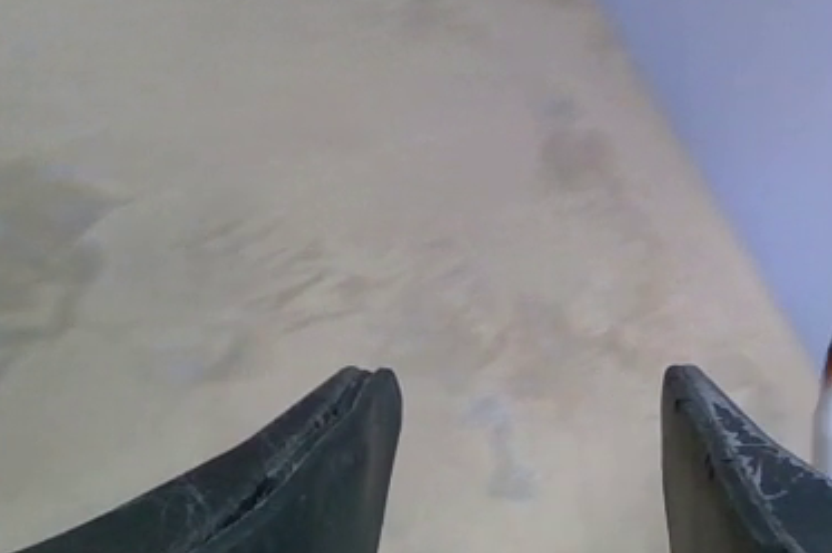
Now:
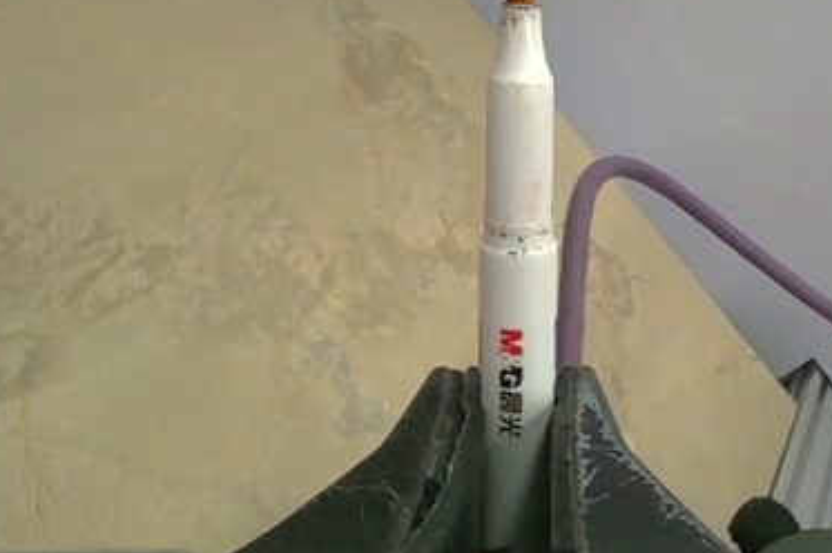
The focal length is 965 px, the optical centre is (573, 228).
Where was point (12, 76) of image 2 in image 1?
[265, 103]
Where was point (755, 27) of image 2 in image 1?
out of view
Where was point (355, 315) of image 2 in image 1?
[521, 382]
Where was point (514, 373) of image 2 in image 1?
moved
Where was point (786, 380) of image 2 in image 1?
out of view
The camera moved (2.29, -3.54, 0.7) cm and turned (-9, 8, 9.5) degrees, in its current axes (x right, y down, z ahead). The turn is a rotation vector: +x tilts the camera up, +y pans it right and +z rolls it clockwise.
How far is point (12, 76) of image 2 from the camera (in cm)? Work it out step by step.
In image 1: (265, 103)
Lens distortion: small
Without the rotation = (265, 103) rotated by (9, -8, -9.5) degrees = (65, 3)
Disparity in y = 3 − 76 = -73 px
Pixels from centre = 3 − 228 = -225 px
Depth = (focal length × move down − pixels from centre × move ahead) ÷ disparity = (965 × (-3.54) − (-225) × 0.7) ÷ (-73) = (-3416.1 − (-157.5)) ÷ (-73) = -3258.6 ÷ (-73) = 44.6 cm
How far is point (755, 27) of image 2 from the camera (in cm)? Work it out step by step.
In image 1: out of view, so can't triangulate
Depth ≈ 73.1 cm
